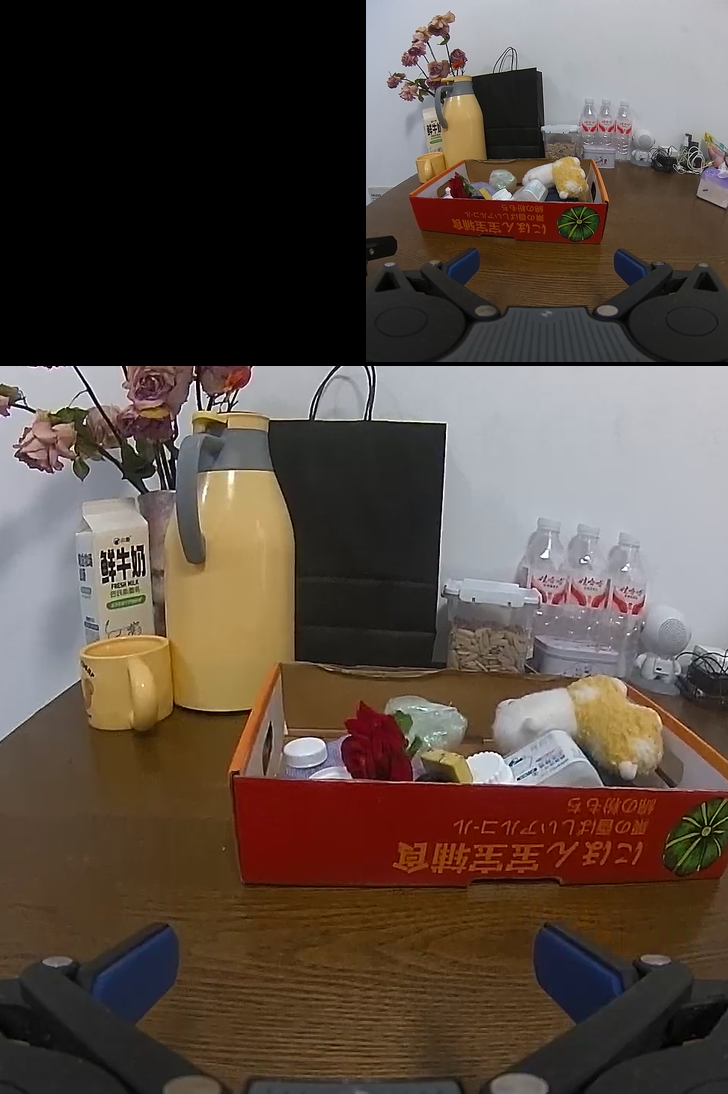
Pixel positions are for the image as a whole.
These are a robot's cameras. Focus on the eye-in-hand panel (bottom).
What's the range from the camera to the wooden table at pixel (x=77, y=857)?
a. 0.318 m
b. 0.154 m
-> a. 0.318 m
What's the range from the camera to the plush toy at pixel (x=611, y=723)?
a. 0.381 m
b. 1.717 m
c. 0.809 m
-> a. 0.381 m
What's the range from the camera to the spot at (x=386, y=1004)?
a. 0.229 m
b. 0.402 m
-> a. 0.229 m
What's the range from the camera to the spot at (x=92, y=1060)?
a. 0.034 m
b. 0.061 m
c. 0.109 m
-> b. 0.061 m
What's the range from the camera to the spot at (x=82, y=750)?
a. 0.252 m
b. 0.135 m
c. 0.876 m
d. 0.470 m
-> d. 0.470 m
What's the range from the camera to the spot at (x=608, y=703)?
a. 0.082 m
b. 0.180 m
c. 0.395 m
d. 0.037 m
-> c. 0.395 m
